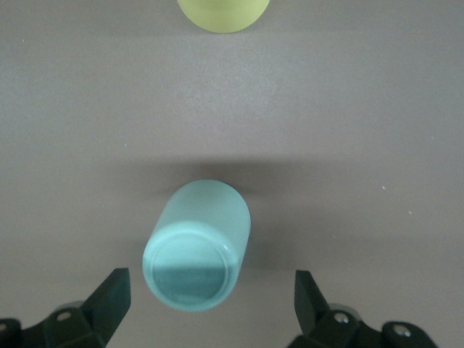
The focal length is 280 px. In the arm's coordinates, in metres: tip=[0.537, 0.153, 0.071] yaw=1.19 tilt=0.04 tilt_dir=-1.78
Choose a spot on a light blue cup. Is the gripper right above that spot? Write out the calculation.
Light blue cup: pixel (193, 253)
Where the gripper would land: (215, 277)
Gap right in the picture ≈ -0.011 m
Gap up in the picture ≈ 0.018 m
Picture right, in the arm's axes = (cos(yaw), sin(yaw)) = (cos(1.19), sin(1.19)) = (0.372, 0.928)
Picture up, in the arm's axes = (-sin(yaw), cos(yaw)) = (-0.928, 0.372)
Move = gap right × picture right + gap up × picture up = -0.011 × (0.372, 0.928) + 0.018 × (-0.928, 0.372) = (-0.021, -0.004) m
Target = tip + move = (0.537, 0.153) + (-0.021, -0.004) = (0.516, 0.149) m
Distance to move = √((-0.021)² + (-0.004)²) = 0.021 m
Lined up (within 0.02 m)? 0.021 ≥ 0.02, so no
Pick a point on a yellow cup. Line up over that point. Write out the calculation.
Yellow cup: pixel (218, 16)
Where the gripper would land: (215, 277)
Gap right in the picture ≈ 0.001 m
Gap up in the picture ≈ 0.164 m
Picture right, in the arm's axes = (cos(yaw), sin(yaw)) = (cos(1.19), sin(1.19)) = (0.372, 0.928)
Picture up, in the arm's axes = (-sin(yaw), cos(yaw)) = (-0.928, 0.372)
Move = gap right × picture right + gap up × picture up = 0.001 × (0.372, 0.928) + 0.164 × (-0.928, 0.372) = (-0.152, 0.062) m
Target = tip + move = (0.537, 0.153) + (-0.152, 0.062) = (0.385, 0.215) m
Distance to move = √((-0.152)² + 0.062²) = 0.164 m
Lined up to begin with (within 0.02 m)? 0.164 ≥ 0.02, so no
